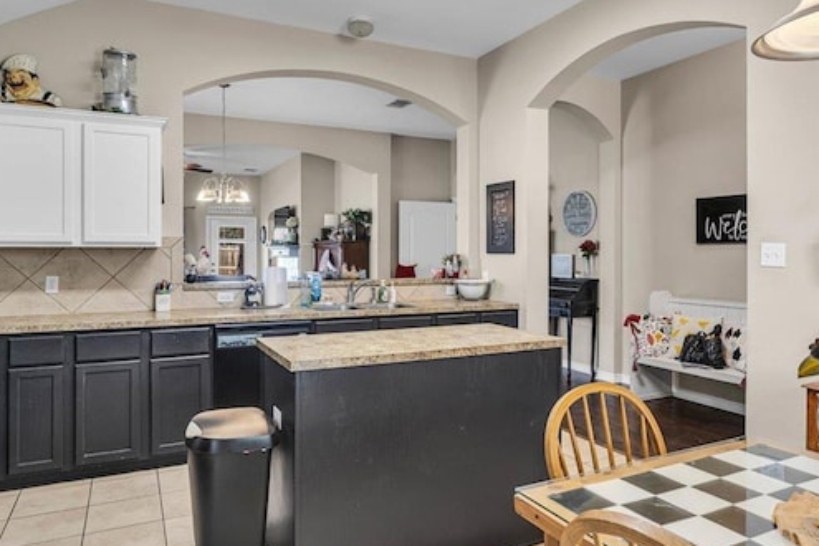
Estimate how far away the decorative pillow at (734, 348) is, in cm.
463.7
